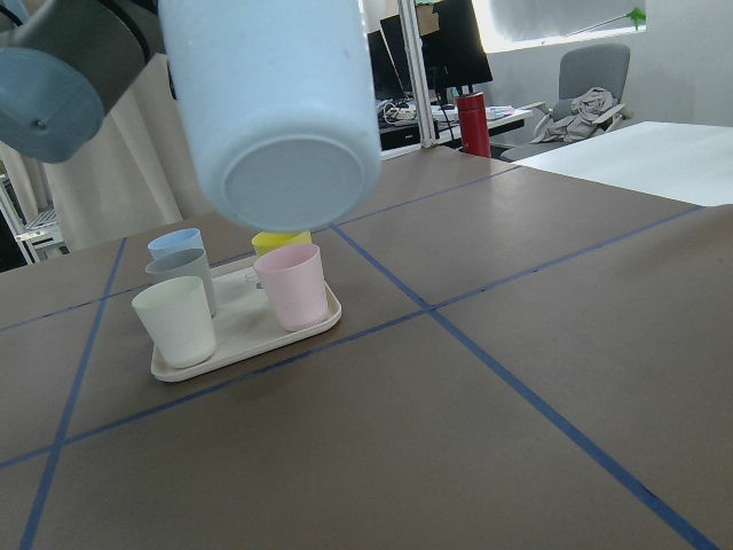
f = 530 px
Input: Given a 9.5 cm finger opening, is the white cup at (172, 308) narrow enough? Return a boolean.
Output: True
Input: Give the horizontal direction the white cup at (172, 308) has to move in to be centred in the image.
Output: Right.
